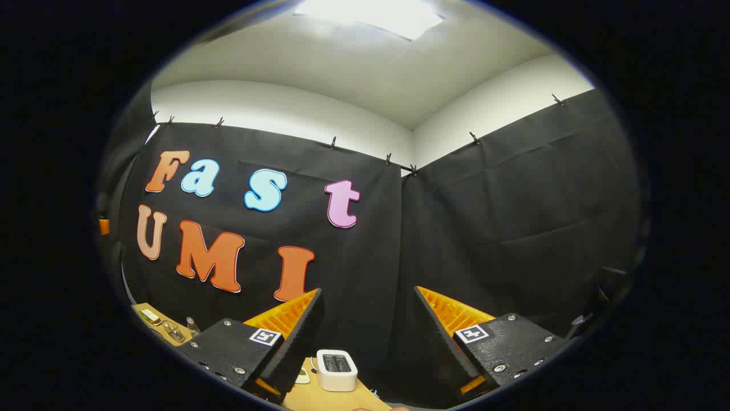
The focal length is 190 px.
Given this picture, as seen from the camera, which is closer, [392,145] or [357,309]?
[357,309]

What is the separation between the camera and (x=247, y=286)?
2.037 ft

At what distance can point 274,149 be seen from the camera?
868mm

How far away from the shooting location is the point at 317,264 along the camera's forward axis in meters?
0.794

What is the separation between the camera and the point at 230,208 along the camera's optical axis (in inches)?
26.39

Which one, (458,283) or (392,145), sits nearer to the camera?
(458,283)

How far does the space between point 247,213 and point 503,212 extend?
1100 millimetres

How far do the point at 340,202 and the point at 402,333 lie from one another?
2.892ft

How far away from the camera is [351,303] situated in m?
0.804

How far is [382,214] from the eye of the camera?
3.387 ft

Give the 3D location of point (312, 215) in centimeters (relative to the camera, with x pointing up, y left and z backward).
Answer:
(-3.0, 25.4, -84.5)

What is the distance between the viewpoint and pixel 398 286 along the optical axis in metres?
0.949

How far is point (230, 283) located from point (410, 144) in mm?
2851

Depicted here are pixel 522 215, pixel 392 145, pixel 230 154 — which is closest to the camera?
pixel 522 215

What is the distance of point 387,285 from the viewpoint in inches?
35.72

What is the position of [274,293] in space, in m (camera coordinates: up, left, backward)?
(-0.428, 0.416, -0.669)

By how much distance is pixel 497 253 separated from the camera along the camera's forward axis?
0.564m

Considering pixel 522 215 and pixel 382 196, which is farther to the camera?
pixel 382 196

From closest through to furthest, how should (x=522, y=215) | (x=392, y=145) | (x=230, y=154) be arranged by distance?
(x=522, y=215) < (x=230, y=154) < (x=392, y=145)

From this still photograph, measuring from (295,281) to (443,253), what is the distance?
2.339 ft

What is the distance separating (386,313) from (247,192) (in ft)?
3.292

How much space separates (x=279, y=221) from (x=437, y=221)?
78.8 cm

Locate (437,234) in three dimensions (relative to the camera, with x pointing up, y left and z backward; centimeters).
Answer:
(-14.6, -37.0, -88.8)
